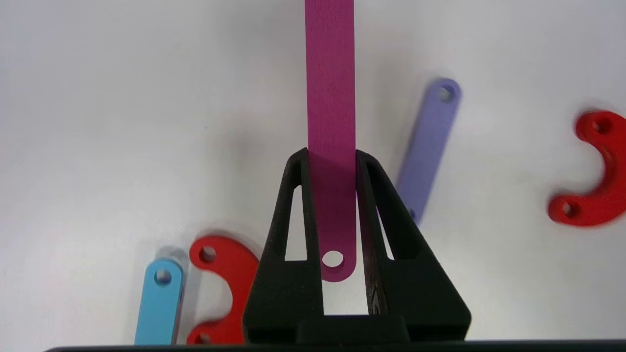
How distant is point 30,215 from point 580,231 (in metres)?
0.328

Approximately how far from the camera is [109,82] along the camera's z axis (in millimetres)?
182

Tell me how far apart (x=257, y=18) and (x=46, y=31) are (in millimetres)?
122

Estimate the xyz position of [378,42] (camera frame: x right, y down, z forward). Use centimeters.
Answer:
(4.0, -7.7, 18.4)

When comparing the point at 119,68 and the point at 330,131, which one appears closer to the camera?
the point at 330,131

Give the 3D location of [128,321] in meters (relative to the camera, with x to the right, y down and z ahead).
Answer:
(-0.107, 0.088, 0.185)

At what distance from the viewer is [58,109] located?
0.182m

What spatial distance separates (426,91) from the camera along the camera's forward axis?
0.607 ft

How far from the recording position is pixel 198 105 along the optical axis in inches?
7.20

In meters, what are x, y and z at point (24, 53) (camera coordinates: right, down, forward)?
(-0.165, -0.070, 0.181)

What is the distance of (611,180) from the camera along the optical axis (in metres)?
0.183

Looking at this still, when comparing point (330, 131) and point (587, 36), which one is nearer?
point (330, 131)

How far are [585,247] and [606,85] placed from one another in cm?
9.8

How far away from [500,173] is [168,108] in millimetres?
200

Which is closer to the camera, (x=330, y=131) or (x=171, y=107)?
(x=330, y=131)

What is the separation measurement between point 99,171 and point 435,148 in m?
0.194

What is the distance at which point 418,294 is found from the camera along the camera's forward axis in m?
0.071

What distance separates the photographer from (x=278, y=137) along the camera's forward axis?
0.184 metres

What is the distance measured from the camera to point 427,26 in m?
0.185

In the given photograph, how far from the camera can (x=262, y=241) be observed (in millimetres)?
184

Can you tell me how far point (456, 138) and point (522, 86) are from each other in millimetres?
51
